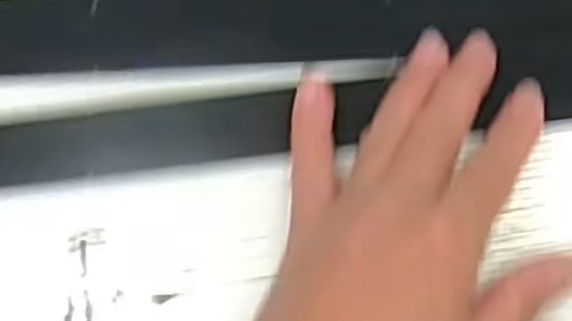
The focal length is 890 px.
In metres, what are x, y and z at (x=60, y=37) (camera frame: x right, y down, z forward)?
(-0.087, -0.048, 0.351)

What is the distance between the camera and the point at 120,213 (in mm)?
332

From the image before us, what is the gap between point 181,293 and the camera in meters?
0.323

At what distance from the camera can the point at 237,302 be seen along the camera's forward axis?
1.054 feet

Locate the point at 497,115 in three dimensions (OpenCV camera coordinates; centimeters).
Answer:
(7.8, -1.7, 32.6)

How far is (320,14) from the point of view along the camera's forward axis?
1.146 ft

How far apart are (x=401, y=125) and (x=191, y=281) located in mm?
93

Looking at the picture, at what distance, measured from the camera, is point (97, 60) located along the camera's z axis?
349 mm

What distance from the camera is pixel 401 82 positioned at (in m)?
0.330

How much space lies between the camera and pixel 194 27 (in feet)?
1.153

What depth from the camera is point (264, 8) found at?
35.2 centimetres

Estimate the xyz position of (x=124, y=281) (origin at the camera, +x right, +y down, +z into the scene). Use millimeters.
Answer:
(-57, 43, 326)

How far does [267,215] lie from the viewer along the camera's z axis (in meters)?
0.327
